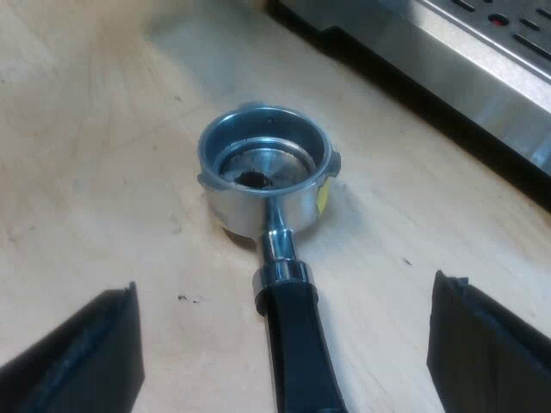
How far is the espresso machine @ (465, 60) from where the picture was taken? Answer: That's 26.6 cm.
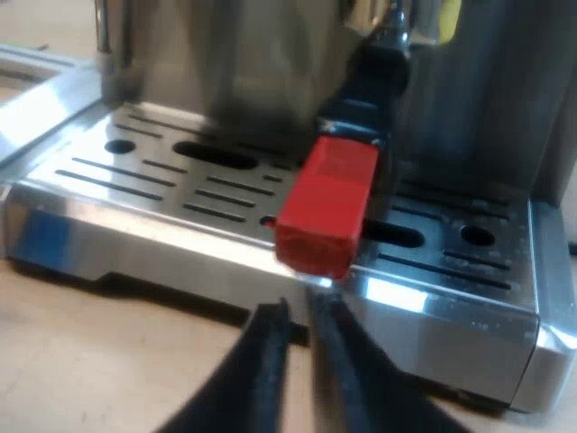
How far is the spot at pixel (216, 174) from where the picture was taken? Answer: That's 33.8 cm.
